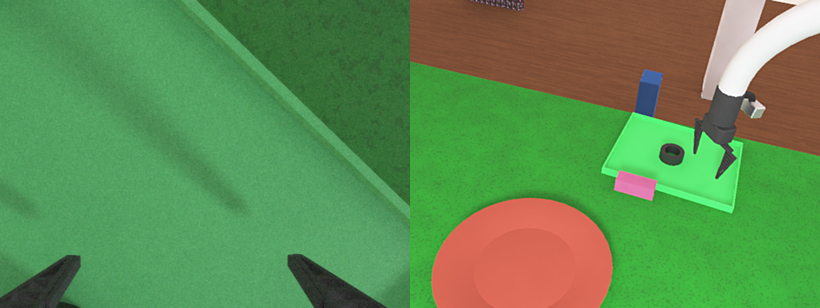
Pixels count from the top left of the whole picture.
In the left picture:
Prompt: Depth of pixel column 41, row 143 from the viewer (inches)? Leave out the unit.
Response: 5

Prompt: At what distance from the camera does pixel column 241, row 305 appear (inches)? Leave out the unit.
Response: 6

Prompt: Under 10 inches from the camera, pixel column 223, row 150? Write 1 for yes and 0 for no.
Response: 1

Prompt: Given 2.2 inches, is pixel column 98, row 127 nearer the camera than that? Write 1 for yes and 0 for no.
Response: 0

